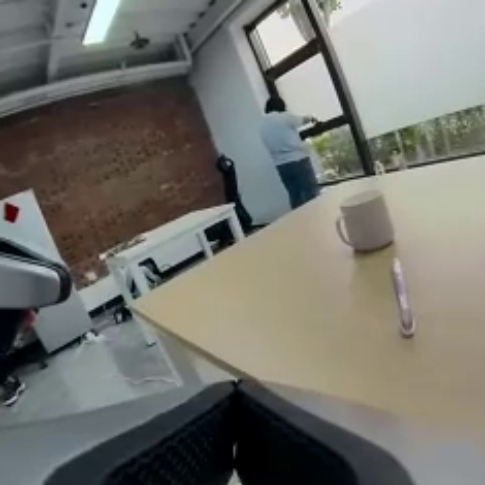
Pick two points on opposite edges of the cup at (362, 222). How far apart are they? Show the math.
Physical span ≈ 8.9 cm
Opposite edges: (339, 231), (388, 214)
Apparent span = √((388 − 339)² + (231 − 214)²) = 52 px
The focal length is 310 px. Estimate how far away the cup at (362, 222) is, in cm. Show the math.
Depth = focal length × physical span / apparent span = 310 × 8.9 / 52 = 53.1 cm
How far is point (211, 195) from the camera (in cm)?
427.0
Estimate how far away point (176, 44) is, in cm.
373.1
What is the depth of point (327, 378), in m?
0.284
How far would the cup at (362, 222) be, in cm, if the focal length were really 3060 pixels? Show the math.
Depth = focal length × physical span / apparent span = 3060 × 8.9 / 52 = 523.7 cm
